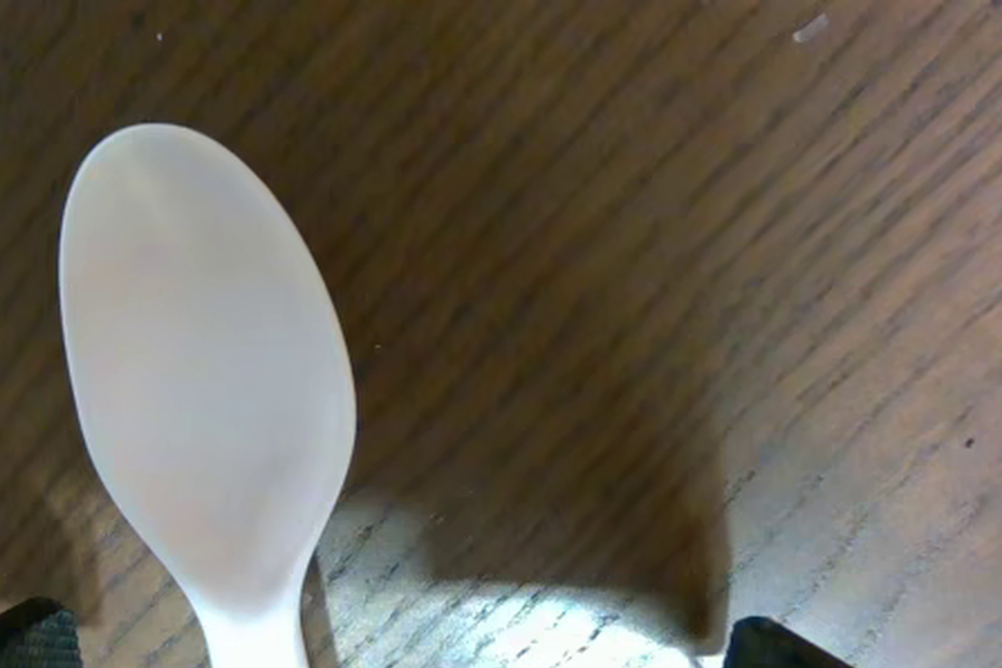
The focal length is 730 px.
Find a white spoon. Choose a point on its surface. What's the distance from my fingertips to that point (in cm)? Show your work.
Where the fingertips would meet: pixel (393, 667), depth ≈ 9.5 cm
White spoon: pixel (209, 368), depth ≈ 9.1 cm
Forward = object depth − fingertip depth = 9.1 − 9.5 = -0.4 cm
Right of the fingertips ≈ -2.3 cm
Down from the fingertips ≈ -3.9 cm
Distance = √(forward² + right² + down²) = √((-0.4)² + (-2.3)² + (-3.9)²) = 4.5 cm
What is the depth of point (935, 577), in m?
0.098
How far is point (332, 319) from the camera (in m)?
0.090
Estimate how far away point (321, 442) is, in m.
0.093
